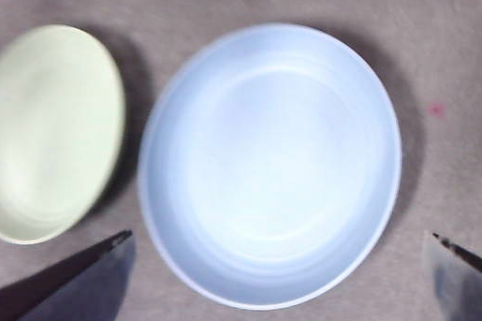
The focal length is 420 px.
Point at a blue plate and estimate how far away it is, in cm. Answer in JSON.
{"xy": [270, 163], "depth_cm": 31.9}
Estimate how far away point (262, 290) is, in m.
0.295
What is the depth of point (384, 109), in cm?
27.2
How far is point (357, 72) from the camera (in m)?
0.286
